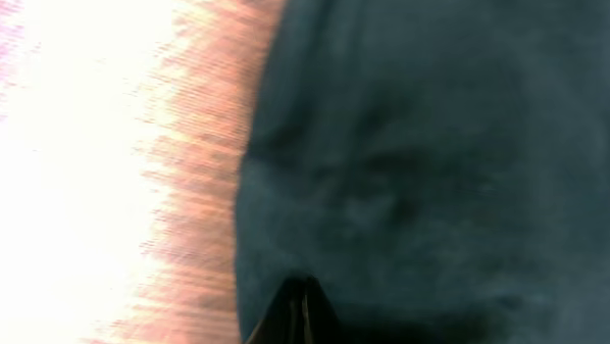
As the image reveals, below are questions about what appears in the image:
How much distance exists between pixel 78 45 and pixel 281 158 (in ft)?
0.163

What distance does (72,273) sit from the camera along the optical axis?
85 millimetres

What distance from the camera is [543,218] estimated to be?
104mm

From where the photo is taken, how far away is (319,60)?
0.077 metres

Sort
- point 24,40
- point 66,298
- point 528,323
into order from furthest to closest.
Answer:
1. point 528,323
2. point 66,298
3. point 24,40

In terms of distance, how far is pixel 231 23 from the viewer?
72 millimetres

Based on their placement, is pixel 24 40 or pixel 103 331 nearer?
pixel 24 40

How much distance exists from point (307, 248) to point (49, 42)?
0.076 meters

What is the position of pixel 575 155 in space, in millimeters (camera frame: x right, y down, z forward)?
(81, -5, 99)

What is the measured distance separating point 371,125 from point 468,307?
0.075 metres

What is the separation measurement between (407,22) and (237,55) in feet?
0.132

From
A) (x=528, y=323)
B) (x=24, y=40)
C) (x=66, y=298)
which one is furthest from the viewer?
(x=528, y=323)

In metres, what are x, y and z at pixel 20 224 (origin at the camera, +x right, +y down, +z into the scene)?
(-0.069, 0.013, 0.079)

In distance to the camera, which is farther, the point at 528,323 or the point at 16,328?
the point at 528,323

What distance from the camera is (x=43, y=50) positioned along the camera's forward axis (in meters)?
0.068

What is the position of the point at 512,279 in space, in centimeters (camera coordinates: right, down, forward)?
(7.0, 3.6, 11.1)

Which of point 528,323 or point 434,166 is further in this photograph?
point 528,323

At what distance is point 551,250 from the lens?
0.109 m

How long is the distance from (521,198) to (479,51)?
0.155 ft

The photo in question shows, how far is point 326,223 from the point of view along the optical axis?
0.091m

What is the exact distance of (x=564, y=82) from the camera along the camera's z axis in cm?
9.1

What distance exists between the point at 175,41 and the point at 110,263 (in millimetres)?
59

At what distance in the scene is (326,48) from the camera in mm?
76
